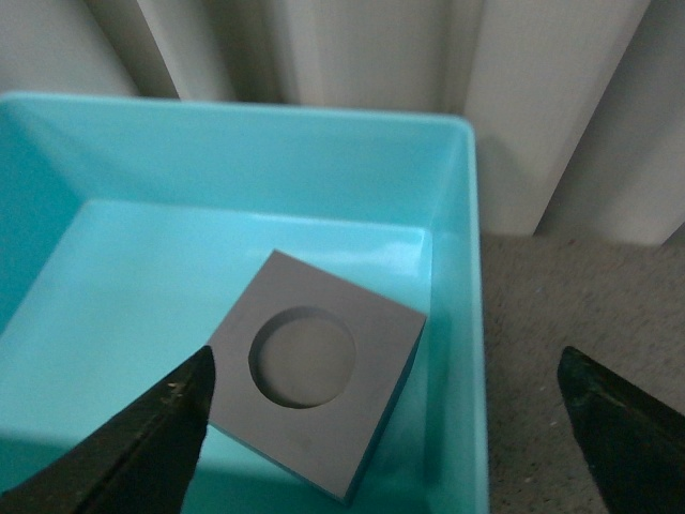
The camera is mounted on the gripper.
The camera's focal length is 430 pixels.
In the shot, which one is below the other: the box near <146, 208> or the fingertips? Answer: the fingertips
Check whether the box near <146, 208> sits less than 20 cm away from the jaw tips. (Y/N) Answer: N
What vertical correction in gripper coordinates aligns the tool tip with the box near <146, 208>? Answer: down: 7.2 cm
